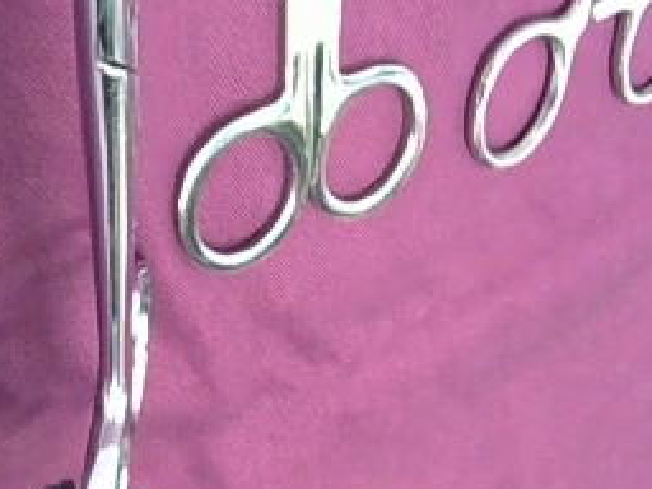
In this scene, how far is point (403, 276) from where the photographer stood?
0.211 meters

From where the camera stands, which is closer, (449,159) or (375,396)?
(449,159)

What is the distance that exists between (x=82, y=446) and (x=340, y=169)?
0.221 feet

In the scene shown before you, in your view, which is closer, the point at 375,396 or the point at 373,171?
the point at 373,171

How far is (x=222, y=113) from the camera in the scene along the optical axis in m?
0.161

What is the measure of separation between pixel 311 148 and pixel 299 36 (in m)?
0.020

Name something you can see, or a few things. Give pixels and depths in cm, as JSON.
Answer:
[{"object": "slim silver instrument", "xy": [105, 29], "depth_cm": 12.7}]

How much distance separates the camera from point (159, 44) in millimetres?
147

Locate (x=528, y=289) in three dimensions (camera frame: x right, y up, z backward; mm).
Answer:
(45, -11, -242)

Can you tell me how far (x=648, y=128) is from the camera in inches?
9.53

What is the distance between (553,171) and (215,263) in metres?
0.087

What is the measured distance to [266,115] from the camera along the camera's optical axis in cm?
16.6

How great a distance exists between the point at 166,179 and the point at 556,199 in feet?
0.341

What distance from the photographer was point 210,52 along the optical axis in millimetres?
154

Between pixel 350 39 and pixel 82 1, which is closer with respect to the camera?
pixel 82 1

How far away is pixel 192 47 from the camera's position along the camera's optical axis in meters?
0.151

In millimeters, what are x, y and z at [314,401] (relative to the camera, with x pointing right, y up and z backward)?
(-2, -33, -210)

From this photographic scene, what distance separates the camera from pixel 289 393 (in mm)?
204
